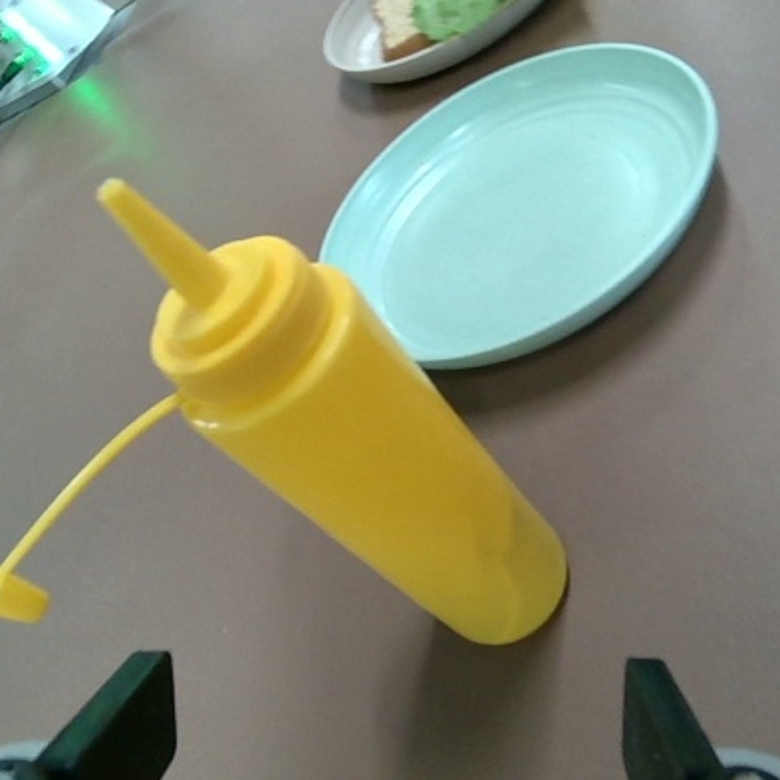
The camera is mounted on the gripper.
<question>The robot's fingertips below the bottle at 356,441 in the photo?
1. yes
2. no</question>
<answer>1.</answer>
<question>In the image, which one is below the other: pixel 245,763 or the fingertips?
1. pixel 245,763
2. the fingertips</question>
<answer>1.</answer>
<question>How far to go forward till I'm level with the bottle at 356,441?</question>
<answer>7 millimetres.</answer>
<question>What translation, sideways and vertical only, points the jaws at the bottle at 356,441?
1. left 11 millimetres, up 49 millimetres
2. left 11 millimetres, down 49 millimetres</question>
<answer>1.</answer>
